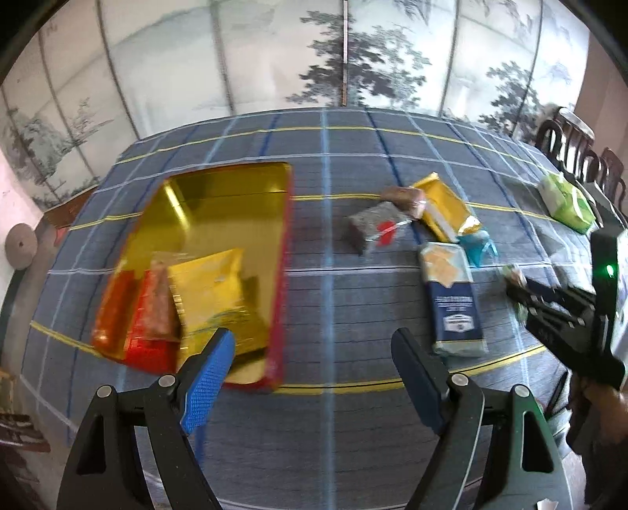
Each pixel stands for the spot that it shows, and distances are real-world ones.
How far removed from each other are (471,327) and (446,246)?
0.293 ft

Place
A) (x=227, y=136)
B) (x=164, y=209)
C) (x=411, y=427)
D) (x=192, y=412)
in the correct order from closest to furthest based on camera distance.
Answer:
1. (x=192, y=412)
2. (x=411, y=427)
3. (x=164, y=209)
4. (x=227, y=136)

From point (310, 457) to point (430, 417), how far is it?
0.127 metres

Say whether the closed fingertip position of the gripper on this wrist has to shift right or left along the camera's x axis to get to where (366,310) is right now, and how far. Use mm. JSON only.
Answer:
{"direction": "right", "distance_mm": 47}

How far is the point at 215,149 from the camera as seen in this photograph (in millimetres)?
385

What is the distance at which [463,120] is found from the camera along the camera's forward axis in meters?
0.875

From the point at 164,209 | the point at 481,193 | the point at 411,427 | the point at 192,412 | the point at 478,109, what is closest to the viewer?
the point at 192,412

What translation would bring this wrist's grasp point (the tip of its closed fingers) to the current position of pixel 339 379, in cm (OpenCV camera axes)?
(2.1, 5.4, 4.4)

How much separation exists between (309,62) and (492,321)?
3.240 ft

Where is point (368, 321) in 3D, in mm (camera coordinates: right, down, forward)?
(48, 47, 201)

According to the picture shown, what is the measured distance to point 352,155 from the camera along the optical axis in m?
0.346

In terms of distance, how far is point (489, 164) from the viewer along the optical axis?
35.4cm

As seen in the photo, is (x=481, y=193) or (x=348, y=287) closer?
(x=348, y=287)

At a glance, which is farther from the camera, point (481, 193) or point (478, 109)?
point (478, 109)

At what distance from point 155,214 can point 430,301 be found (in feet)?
1.037

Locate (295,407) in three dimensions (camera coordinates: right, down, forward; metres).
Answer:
(-0.014, 0.108, 0.163)

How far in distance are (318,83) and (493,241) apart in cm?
88.6

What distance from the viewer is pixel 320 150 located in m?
0.359

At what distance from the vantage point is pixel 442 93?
2.552ft

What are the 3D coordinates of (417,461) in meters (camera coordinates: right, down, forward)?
(0.081, 0.151, 0.129)

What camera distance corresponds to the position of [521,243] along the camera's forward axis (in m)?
0.244

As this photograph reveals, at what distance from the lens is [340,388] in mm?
170

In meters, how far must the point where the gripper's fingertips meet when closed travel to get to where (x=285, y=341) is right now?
0.073

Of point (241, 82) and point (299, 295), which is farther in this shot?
point (241, 82)

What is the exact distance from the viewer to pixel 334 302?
0.696 feet

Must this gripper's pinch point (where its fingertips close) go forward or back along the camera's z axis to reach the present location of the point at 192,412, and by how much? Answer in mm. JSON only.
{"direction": "back", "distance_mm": 69}

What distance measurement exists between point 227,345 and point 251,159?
13.15 inches
